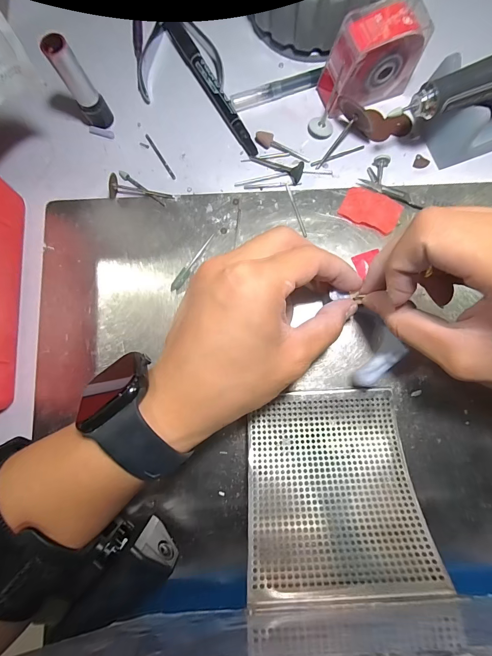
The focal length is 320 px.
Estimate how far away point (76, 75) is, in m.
0.21
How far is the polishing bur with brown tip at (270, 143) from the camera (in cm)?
24.1
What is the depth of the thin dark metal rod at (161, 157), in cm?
24.3
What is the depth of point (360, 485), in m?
0.18
